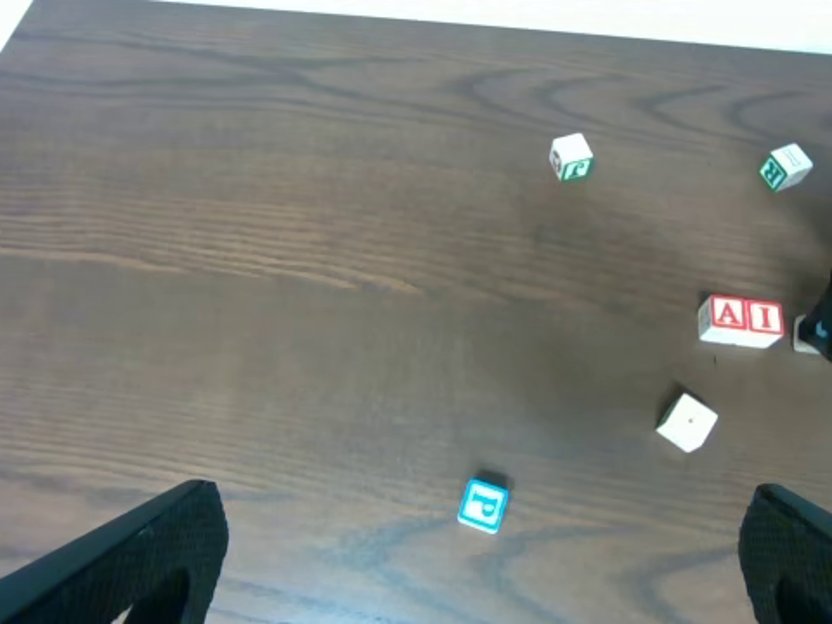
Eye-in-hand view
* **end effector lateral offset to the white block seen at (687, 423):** right by 160 millimeters
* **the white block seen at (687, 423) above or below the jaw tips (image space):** above
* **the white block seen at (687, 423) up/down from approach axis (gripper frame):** down by 193 millimeters
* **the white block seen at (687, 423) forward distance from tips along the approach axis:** 278 millimeters
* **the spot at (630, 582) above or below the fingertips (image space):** below
